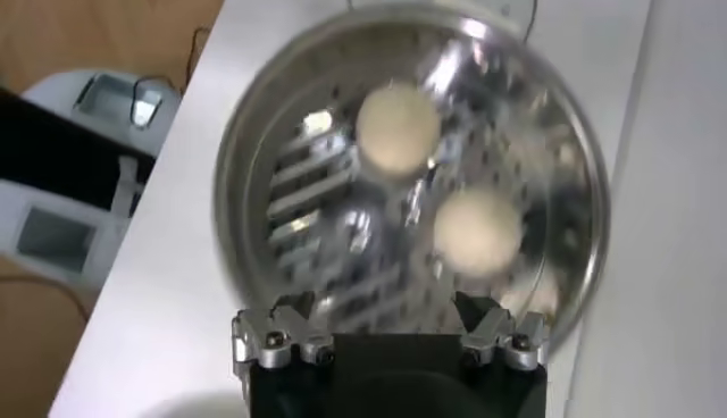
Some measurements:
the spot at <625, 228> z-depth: 50.1 centimetres.
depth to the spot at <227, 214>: 27.1 centimetres.
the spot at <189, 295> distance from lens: 45.1 centimetres.
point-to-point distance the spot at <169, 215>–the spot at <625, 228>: 59.9 centimetres.
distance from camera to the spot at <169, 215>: 46.3 centimetres.
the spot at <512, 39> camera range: 29.3 centimetres.
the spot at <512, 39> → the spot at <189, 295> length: 44.0 centimetres.
